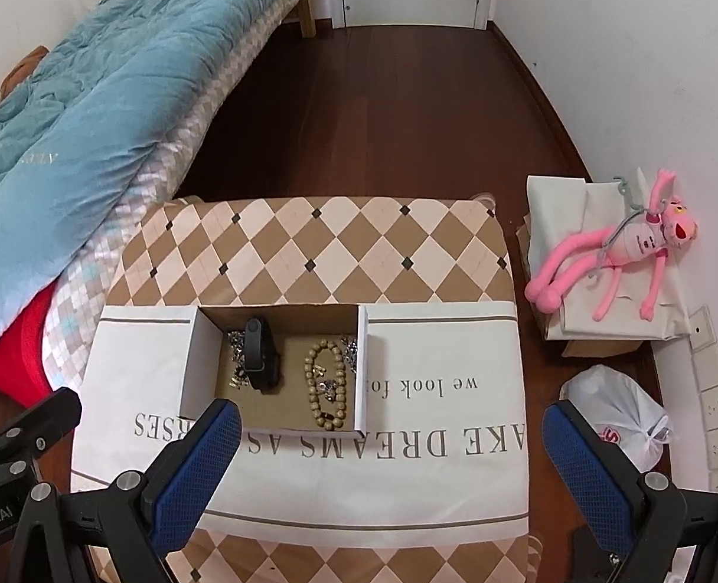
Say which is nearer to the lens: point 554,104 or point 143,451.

point 143,451

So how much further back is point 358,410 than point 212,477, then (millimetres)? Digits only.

206

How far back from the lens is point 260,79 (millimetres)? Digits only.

1518

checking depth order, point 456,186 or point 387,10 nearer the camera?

point 456,186

